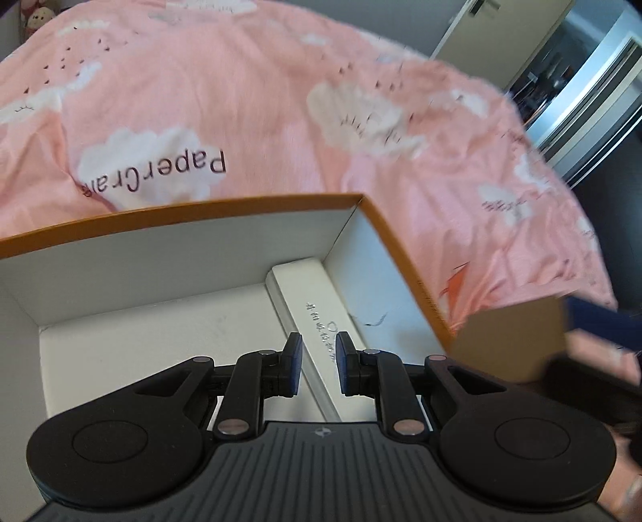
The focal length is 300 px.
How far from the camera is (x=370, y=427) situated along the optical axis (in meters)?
0.060

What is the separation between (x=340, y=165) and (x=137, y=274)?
25.4 centimetres

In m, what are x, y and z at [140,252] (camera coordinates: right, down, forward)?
(-0.123, -0.011, 0.176)

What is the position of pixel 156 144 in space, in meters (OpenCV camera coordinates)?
(-0.166, -0.124, 0.248)

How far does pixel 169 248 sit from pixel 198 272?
1.75 inches

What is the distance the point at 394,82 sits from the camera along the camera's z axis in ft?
1.586

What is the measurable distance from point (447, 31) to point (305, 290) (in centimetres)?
204.3

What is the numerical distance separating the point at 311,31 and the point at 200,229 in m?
0.736

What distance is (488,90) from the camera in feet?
2.790

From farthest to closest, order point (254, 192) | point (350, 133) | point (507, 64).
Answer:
point (507, 64) > point (350, 133) > point (254, 192)

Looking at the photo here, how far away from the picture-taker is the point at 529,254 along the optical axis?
1.167ft

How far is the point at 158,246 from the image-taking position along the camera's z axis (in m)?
0.180

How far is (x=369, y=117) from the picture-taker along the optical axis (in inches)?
17.39

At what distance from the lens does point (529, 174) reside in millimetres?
589

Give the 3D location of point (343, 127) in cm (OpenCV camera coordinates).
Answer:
(3.2, -21.3, 41.6)

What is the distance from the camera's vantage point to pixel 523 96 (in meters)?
3.052

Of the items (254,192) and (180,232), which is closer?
(180,232)

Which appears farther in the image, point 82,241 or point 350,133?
point 350,133

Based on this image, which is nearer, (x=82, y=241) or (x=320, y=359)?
(x=82, y=241)

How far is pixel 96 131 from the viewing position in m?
0.231

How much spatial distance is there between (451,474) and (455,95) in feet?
3.288

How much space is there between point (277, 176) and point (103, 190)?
18.5cm

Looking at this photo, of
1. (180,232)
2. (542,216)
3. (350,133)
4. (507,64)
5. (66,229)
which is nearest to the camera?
(66,229)
